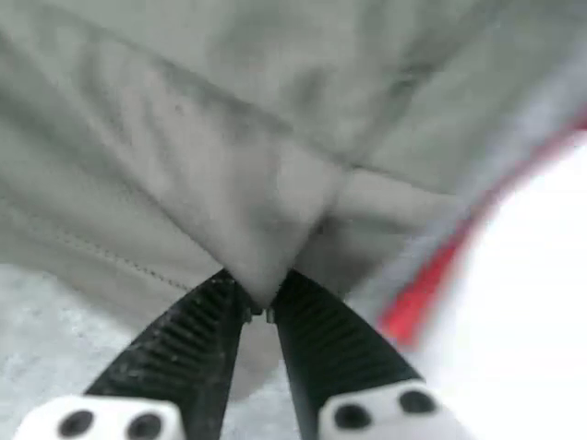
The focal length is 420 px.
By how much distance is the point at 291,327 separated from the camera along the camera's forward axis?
0.11 meters

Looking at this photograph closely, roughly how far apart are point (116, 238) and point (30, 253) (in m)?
0.03

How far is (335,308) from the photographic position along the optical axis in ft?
0.36

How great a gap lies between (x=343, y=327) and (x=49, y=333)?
111 mm

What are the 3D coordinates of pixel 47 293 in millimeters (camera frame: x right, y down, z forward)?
(-83, 25, 141)

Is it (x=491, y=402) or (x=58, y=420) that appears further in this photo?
(x=491, y=402)

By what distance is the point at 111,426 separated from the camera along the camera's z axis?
71 mm

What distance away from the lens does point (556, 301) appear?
0.14m

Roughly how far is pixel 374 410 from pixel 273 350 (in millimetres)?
72

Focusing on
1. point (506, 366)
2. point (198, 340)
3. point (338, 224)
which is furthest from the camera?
point (506, 366)

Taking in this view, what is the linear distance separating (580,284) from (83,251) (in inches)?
6.33

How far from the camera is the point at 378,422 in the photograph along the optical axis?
0.243 feet

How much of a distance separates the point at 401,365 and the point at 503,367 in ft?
0.28

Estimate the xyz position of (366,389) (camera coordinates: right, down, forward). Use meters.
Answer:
(0.014, 0.033, 0.083)

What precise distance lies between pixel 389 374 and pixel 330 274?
0.163 feet

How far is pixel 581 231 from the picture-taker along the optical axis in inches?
5.11

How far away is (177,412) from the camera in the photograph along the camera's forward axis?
0.08m

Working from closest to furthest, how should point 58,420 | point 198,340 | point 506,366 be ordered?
point 58,420
point 198,340
point 506,366

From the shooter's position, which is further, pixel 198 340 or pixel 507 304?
pixel 507 304

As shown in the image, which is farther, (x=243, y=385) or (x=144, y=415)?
(x=243, y=385)

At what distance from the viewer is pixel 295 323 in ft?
0.35

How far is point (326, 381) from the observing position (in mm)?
87

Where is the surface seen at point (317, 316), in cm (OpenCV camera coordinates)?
(0.6, 2.5, 10.8)
